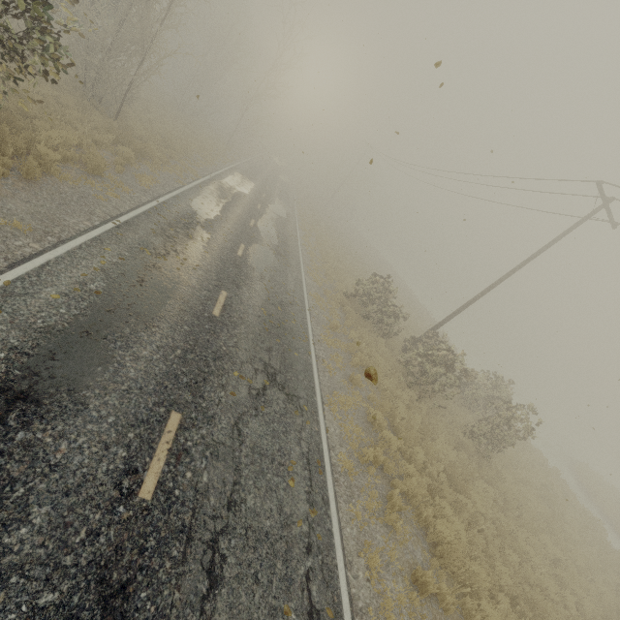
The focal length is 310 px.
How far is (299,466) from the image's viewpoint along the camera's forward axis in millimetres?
6512

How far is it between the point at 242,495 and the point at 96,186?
34.4ft

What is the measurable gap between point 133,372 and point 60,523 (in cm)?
246

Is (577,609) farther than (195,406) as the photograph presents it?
Yes

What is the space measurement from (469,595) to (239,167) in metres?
32.7

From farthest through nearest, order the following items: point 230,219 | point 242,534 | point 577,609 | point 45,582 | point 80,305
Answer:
point 230,219, point 577,609, point 80,305, point 242,534, point 45,582

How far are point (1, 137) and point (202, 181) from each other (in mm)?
10651

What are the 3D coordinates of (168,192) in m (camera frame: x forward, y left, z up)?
(13.77, 6.30, 5.23)

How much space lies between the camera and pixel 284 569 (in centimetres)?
475

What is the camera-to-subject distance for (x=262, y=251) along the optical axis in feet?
49.9

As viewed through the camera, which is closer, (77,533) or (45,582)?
(45,582)

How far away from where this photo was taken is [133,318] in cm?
659

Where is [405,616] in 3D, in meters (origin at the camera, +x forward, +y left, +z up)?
(5.71, -1.76, -5.65)

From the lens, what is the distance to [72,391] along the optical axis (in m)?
4.69

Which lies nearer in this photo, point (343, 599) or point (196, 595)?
point (196, 595)

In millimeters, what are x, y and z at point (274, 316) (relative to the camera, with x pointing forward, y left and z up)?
(10883, 1241, -221)

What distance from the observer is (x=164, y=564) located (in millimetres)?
3836

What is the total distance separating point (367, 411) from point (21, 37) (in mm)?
12590

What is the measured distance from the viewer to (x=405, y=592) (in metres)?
6.07

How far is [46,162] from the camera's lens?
9008mm

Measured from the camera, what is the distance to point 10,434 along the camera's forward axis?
3.86m

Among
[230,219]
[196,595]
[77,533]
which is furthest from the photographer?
[230,219]
